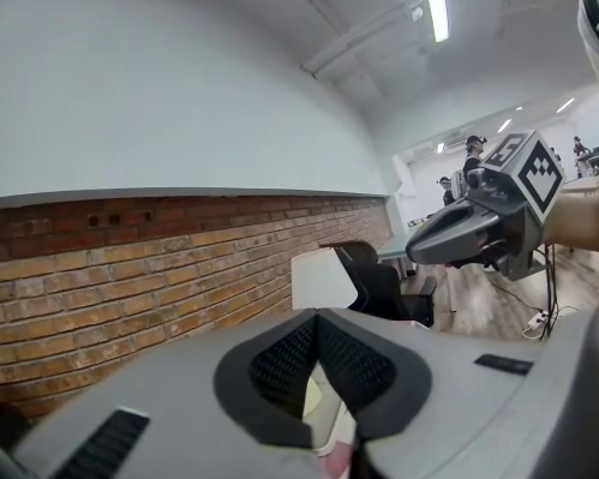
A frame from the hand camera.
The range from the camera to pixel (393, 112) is 2250 mm.
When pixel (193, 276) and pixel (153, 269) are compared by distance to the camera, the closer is pixel (153, 269).
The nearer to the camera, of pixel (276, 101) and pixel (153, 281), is pixel (153, 281).
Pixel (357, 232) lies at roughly 1673 mm from the camera.
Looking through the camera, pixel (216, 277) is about 680 mm away.
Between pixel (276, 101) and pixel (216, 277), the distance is 1054 mm.
